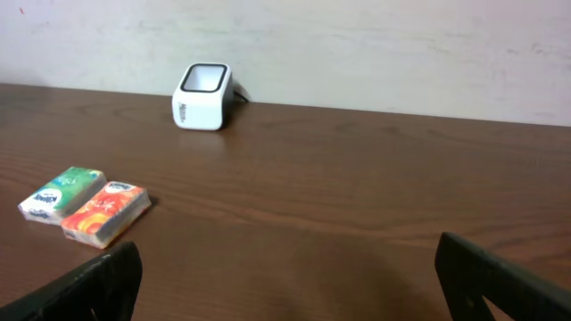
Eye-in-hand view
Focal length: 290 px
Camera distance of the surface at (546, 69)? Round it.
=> 0.49 m.
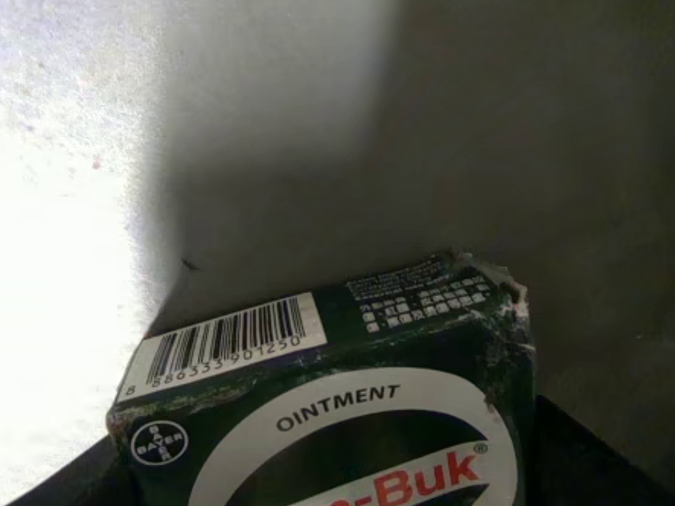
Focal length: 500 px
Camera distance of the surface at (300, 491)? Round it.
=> 0.07 m.
